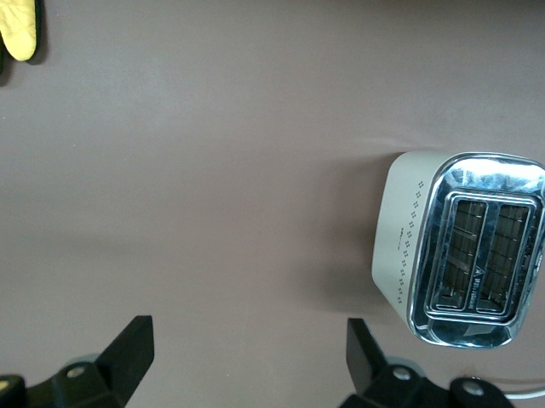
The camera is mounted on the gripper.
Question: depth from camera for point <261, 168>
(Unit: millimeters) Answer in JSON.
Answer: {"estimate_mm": 552}

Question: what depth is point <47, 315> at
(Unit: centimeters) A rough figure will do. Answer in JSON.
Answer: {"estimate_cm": 59}

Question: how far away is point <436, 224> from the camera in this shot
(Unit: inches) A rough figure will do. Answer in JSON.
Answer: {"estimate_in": 15}

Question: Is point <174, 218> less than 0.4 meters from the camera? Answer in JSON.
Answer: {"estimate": false}

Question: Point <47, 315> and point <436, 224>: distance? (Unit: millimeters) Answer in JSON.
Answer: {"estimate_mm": 663}

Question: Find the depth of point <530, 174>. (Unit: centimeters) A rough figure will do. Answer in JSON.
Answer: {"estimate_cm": 38}

